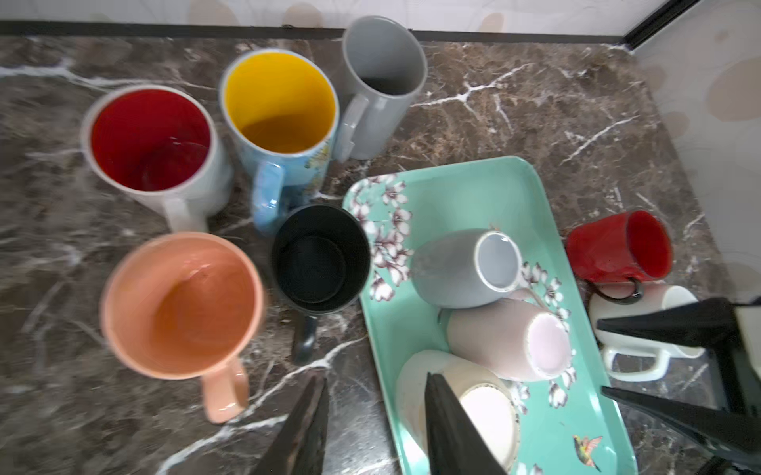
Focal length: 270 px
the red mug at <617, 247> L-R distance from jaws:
305 mm to the right
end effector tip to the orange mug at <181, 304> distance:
232 mm
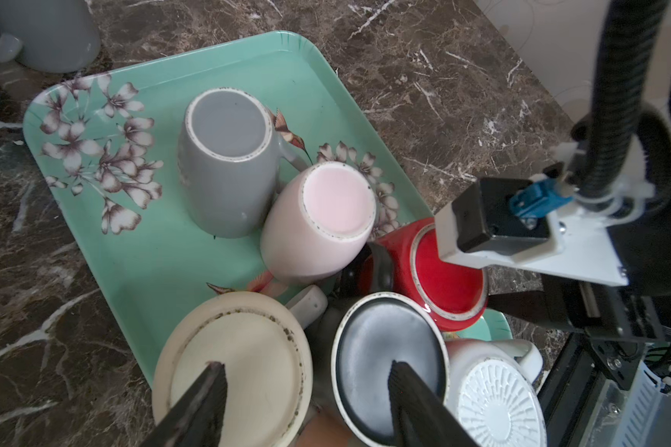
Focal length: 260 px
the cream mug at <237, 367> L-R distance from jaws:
35 mm to the left
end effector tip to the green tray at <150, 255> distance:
185 mm
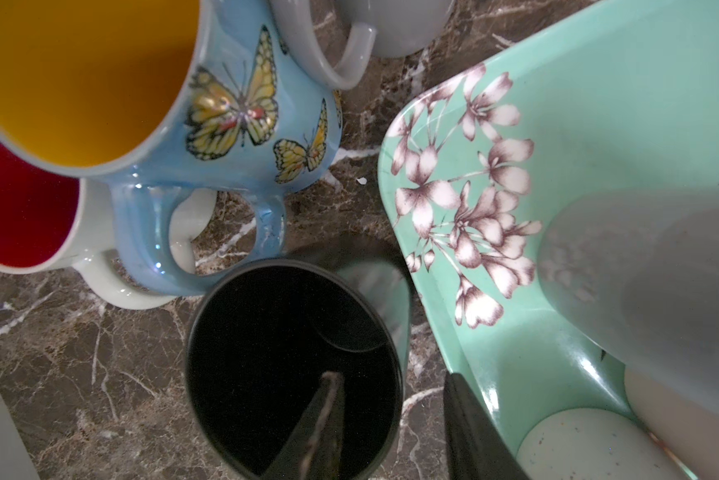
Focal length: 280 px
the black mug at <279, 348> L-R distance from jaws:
61 mm to the left
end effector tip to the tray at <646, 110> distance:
191 mm
